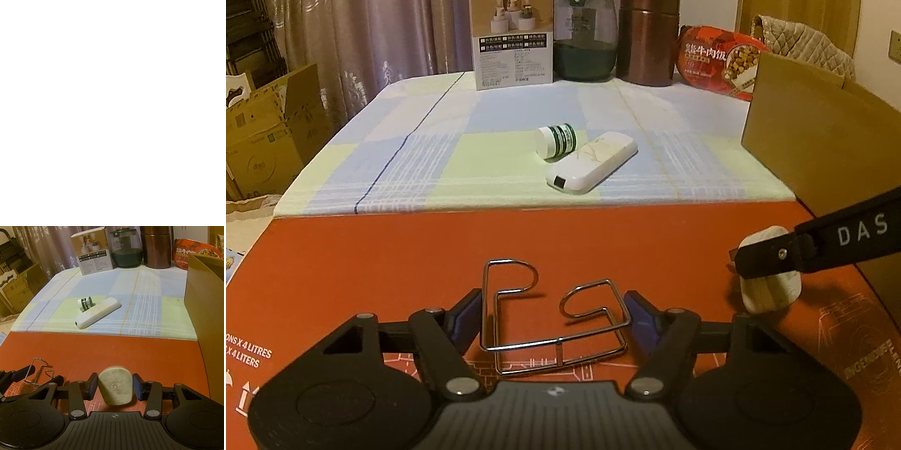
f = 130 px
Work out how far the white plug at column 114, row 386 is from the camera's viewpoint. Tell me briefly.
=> Around 13.1 centimeters.
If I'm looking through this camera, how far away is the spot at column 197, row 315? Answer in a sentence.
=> I'd say 19.7 centimeters.
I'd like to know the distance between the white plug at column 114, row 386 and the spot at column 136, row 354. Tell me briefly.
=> Somewhere around 9.6 centimeters.
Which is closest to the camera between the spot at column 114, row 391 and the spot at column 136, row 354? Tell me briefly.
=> Should be the spot at column 114, row 391.
